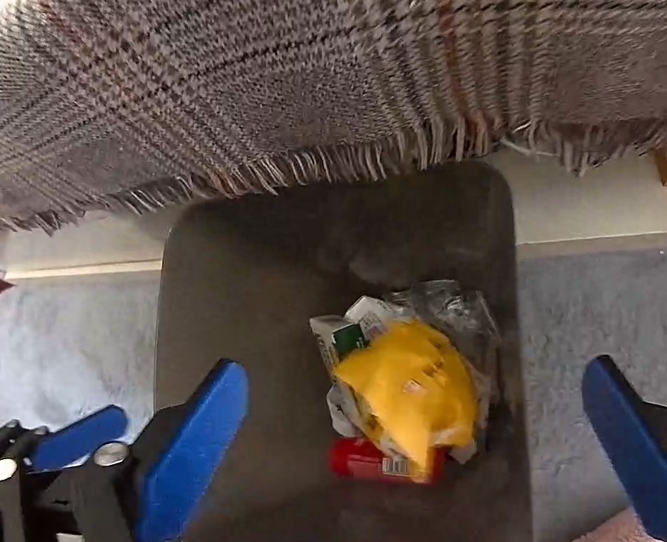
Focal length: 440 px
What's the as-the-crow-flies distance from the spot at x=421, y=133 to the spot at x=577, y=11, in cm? 8.3 cm.
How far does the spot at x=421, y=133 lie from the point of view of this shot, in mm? 167 mm.
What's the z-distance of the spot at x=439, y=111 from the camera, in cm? 15.3 cm.
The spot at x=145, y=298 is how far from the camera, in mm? 547 mm.
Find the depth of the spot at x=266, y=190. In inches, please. 8.9 in.
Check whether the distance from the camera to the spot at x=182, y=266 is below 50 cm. Yes.
